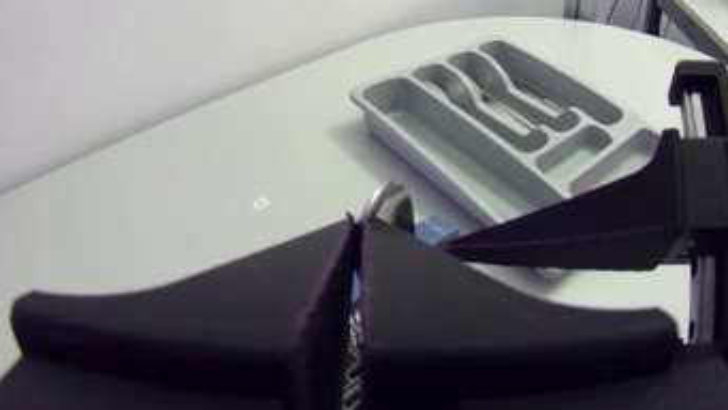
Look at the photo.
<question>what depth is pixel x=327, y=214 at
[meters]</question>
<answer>0.546 meters.</answer>
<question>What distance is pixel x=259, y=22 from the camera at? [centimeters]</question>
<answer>72.8 centimeters.</answer>
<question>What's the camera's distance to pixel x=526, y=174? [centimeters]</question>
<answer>51.5 centimeters.</answer>
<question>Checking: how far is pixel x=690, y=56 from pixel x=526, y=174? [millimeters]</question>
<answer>557 millimeters.</answer>
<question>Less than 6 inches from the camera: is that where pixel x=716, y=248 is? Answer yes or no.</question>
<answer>Yes.</answer>
